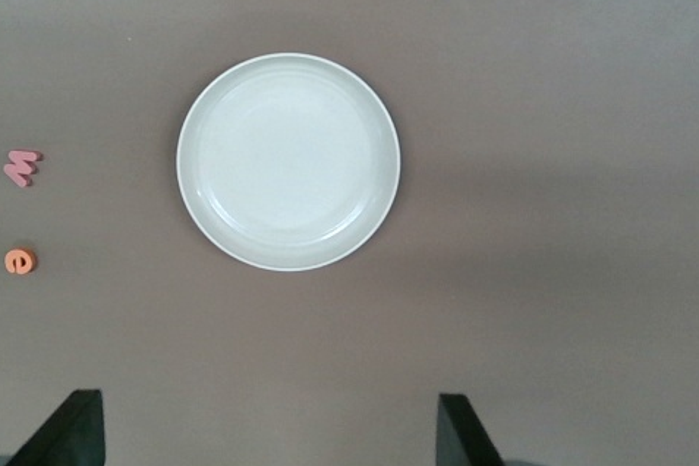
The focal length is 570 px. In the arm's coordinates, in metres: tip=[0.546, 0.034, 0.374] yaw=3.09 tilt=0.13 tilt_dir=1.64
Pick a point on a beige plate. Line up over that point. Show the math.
Beige plate: pixel (287, 160)
Spot straight below the gripper: (290, 166)
Gap right in the image ≈ -0.003 m
Gap up in the image ≈ 0.006 m
Image right, in the arm's axes = (cos(yaw), sin(yaw)) = (cos(3.09), sin(3.09)) = (-0.999, 0.052)
Image up, in the arm's axes = (-sin(yaw), cos(yaw)) = (-0.052, -0.999)
Move = gap right * image right + gap up * image up = -0.003 * (-0.999, 0.052) + 0.006 * (-0.052, -0.999) = (0.003, -0.006) m
Goal = tip + move = (0.546, 0.034) + (0.003, -0.006) = (0.549, 0.028) m
Distance to move = sqrt(0.003^2 + (-0.006)^2) = 0.007 m
Lined up already (within 0.02 m)? 0.007 < 0.02, so yes
